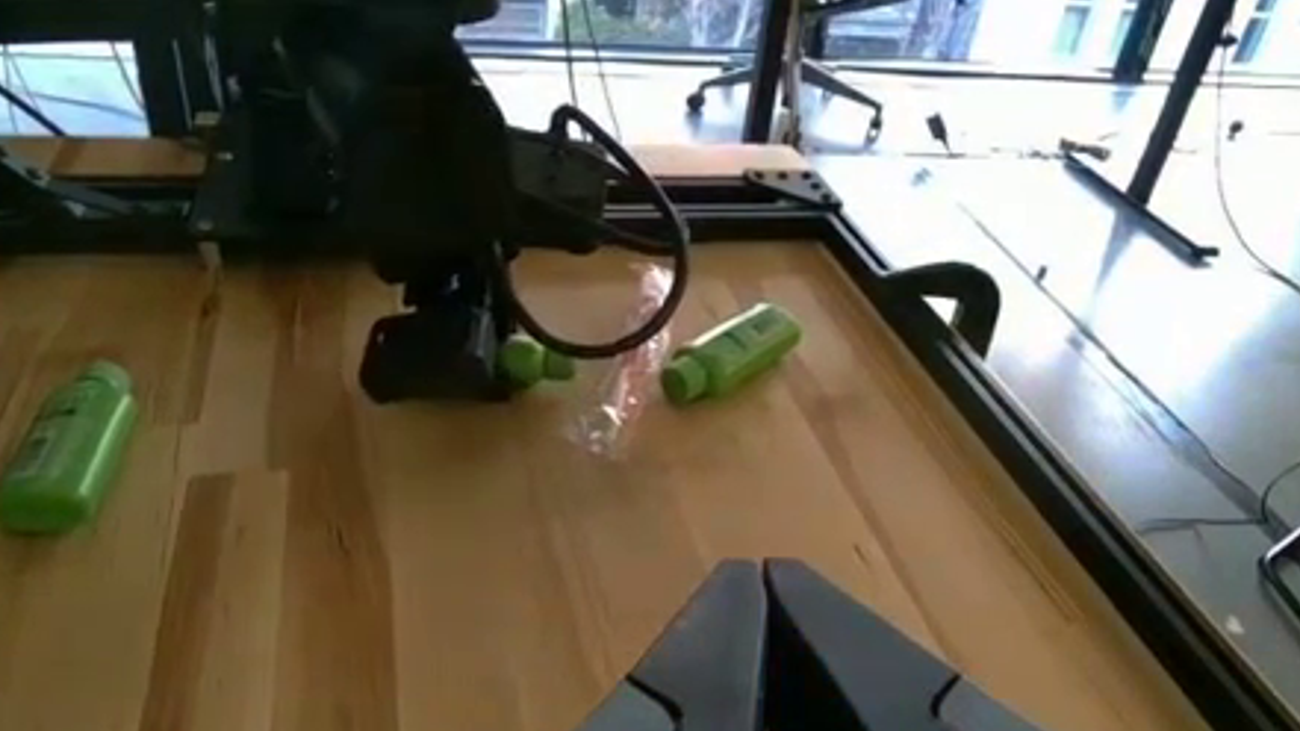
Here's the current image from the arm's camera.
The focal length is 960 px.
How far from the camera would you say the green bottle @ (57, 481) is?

Approx. 39 centimeters

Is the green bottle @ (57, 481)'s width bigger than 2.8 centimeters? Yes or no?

Yes

